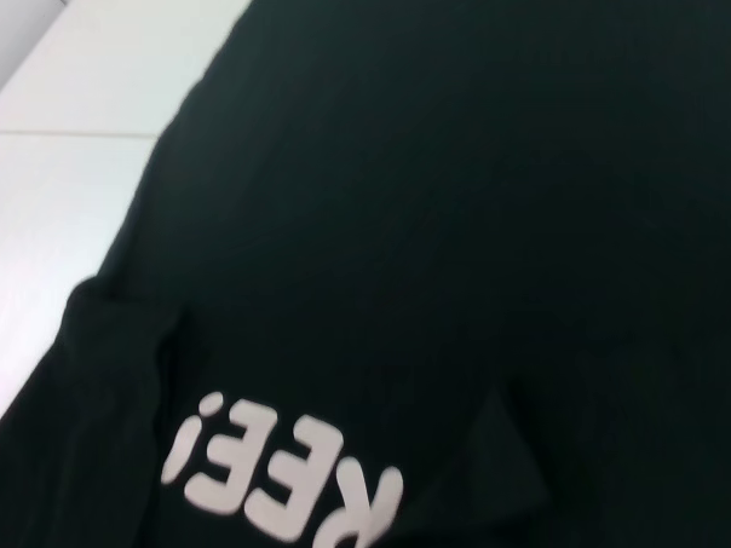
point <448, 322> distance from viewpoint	35 cm
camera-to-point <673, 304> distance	30 cm
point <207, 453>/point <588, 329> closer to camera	point <588, 329>
